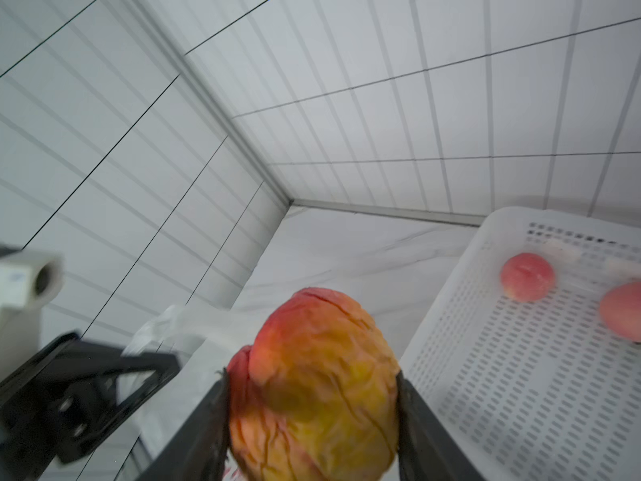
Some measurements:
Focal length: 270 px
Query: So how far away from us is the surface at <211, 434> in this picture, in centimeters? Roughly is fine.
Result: about 7 cm
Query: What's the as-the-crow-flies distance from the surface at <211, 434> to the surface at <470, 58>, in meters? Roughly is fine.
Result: about 0.45 m
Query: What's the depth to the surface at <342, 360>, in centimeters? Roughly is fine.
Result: about 8 cm
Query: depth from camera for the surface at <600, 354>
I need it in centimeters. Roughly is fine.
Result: about 36 cm
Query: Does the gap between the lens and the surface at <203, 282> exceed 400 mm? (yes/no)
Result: yes
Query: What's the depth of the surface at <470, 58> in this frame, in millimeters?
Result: about 351 mm
